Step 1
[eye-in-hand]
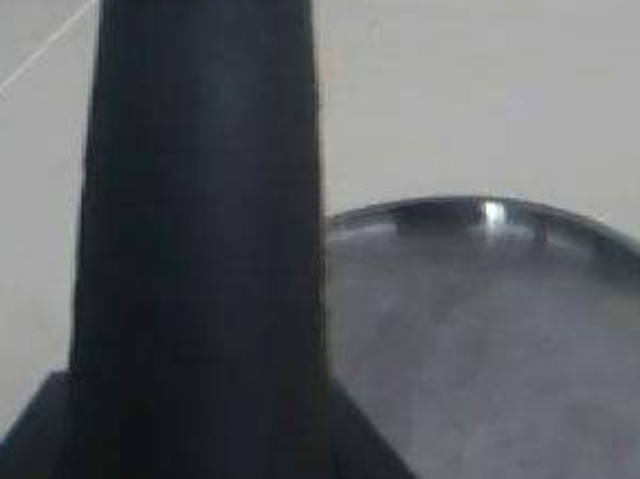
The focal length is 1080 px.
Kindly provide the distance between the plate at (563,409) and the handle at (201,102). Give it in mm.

296 mm

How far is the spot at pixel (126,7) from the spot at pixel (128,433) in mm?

34 mm

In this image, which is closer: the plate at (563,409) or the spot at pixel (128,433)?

the spot at pixel (128,433)

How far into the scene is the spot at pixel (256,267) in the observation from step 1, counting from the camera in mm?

82 mm

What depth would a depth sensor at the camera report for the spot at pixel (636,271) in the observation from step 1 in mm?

373 mm

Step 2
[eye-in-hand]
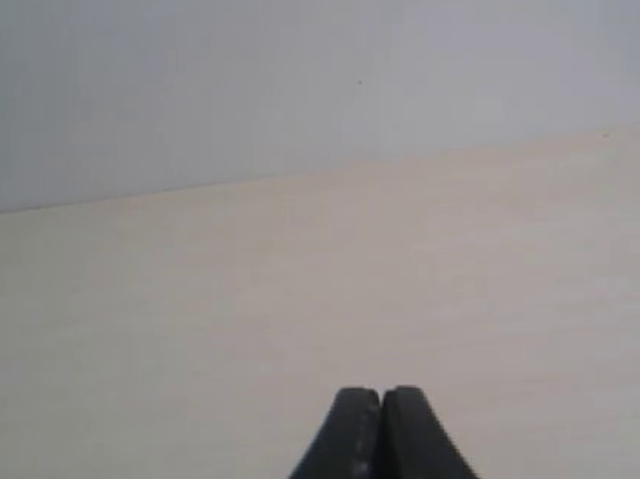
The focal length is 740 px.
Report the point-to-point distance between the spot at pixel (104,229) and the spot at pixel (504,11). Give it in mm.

394 mm

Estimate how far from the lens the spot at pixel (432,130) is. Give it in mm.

696 mm

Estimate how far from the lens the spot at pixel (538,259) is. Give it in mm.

528 mm

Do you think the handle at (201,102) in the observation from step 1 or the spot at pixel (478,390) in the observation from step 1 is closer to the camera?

the handle at (201,102) in the observation from step 1

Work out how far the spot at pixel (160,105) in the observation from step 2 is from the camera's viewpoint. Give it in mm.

658 mm

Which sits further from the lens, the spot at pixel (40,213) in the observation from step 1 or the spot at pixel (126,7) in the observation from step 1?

the spot at pixel (40,213) in the observation from step 1

